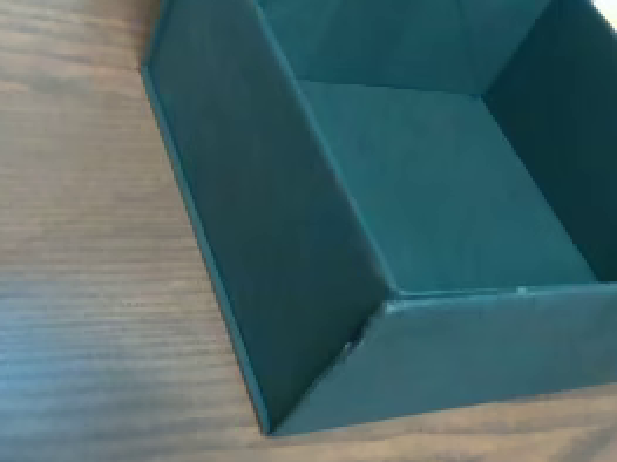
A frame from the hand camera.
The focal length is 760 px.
Seen from the camera, which is farther off, the spot at pixel [268, 118] or the spot at pixel [489, 179]?
Answer: the spot at pixel [489, 179]
Report the depth difference of the spot at pixel [613, 76] with respect to the spot at pixel [437, 338]. No need to be exact.
Answer: about 154 millimetres
distance from camera to the spot at pixel [568, 172]? No need to be exact.
Answer: about 382 millimetres
Is the distance from the camera to the spot at pixel [545, 34] smaller than the distance from the camera to the spot at pixel [66, 313]?
Answer: no
The spot at pixel [437, 338] and the spot at pixel [613, 76]: distance? No need to be exact.
Answer: about 209 millimetres
